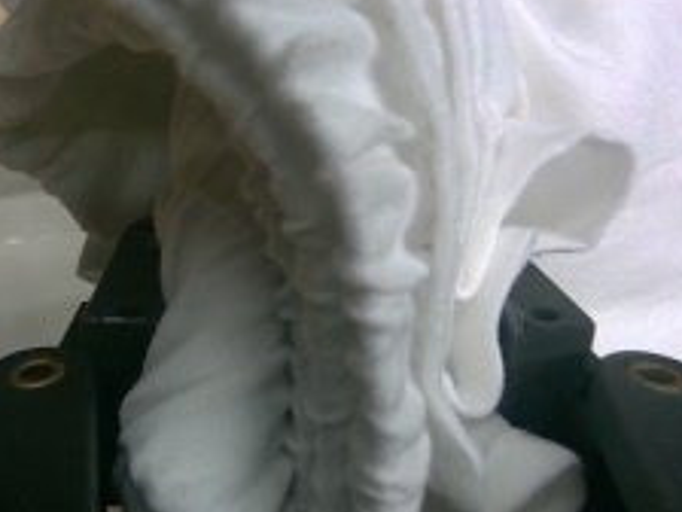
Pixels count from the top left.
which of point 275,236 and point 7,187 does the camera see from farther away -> point 7,187
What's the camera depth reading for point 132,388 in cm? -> About 7.2 centimeters from the camera.
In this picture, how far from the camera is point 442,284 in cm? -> The depth is 6.8 centimeters.
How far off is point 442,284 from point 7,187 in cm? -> 17.3 centimeters
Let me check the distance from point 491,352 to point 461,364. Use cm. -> I get 0.4 centimeters.
